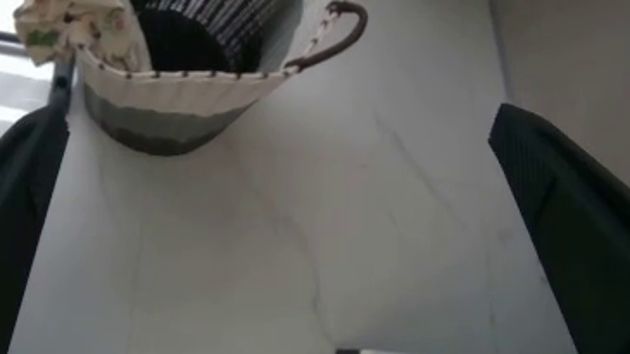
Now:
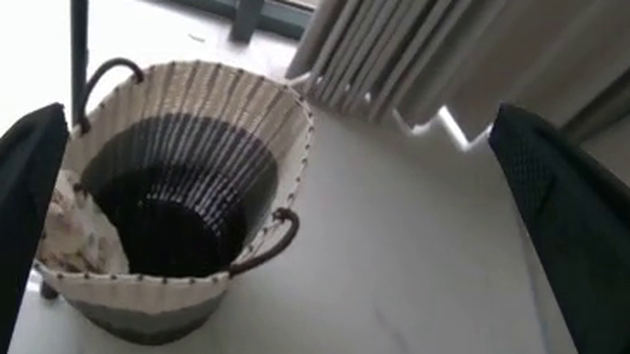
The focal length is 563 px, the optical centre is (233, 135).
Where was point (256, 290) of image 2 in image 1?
[267, 103]
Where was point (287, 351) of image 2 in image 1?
[298, 155]
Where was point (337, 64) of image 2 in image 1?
out of view
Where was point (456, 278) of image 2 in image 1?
[442, 82]
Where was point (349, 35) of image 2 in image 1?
out of view
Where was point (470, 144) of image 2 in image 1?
out of view
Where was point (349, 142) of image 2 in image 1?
out of view
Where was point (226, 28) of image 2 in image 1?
out of view
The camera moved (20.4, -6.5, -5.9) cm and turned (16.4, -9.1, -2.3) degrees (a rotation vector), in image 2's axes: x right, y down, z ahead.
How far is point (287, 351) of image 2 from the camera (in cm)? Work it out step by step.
In image 1: (298, 155)
Lens distortion: small
Corrected for the turn = (298, 155) rotated by (-16.4, 9.1, 2.3) degrees = (394, 331)
Shift in x = 394 - 287 = 107 px
Pixels from centre = 394 - 233 = 161 px
Depth = (focal length * move right - pixels from centre * move ahead) / shift = (563 * 20.4 - 161 * (-5.9)) / 107 = (11485.2 - (-949.9)) / 107 = 12435.1 / 107 = 116.2 cm
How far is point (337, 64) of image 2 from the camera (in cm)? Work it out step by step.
In image 1: out of view, so can't triangulate
Depth by eye: about 145.2 cm
